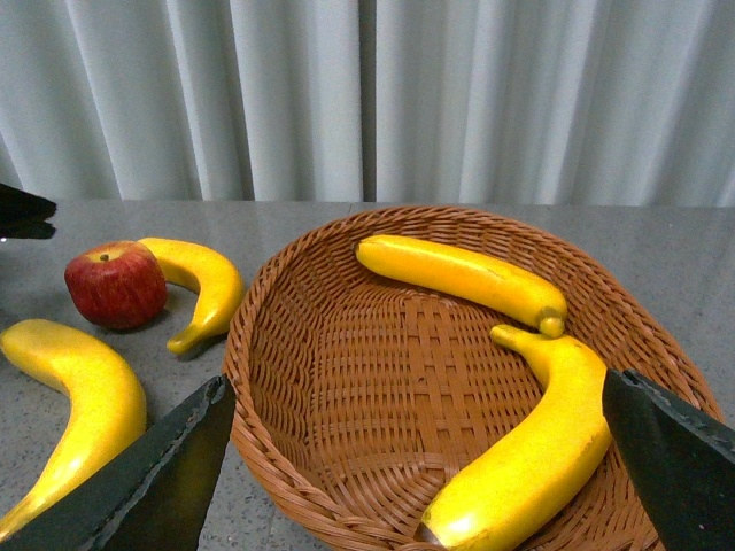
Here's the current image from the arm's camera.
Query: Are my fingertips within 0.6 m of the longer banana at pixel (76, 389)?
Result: Yes
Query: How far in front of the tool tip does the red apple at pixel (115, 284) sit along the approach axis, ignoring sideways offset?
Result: Looks like 22.4 cm.
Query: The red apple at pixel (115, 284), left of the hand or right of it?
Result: The red apple at pixel (115, 284)? left.
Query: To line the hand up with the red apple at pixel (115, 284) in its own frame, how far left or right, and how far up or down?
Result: The gripper should go 20.3 cm to the left and 10.7 cm down.
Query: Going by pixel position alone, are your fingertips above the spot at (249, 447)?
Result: Yes.
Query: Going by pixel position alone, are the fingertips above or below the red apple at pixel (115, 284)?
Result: The fingertips appear below the red apple at pixel (115, 284) in the camera image.
